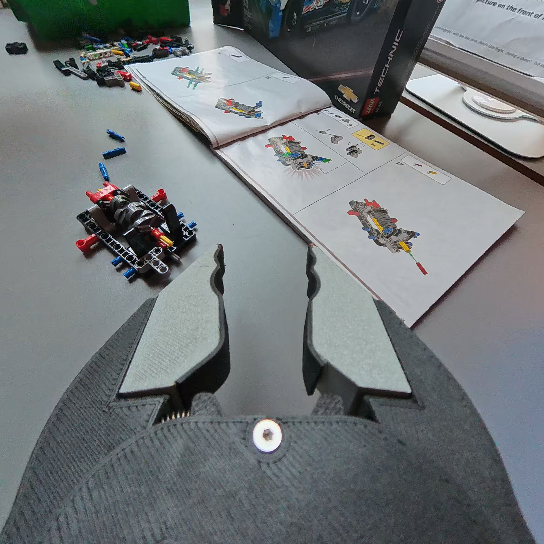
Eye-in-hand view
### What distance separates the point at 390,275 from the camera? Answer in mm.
202 millimeters

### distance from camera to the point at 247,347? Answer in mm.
167 millimeters

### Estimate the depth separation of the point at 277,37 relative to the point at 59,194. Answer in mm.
185 millimeters

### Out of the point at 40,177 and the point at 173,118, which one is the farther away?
the point at 173,118

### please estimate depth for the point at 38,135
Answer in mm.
270 millimeters

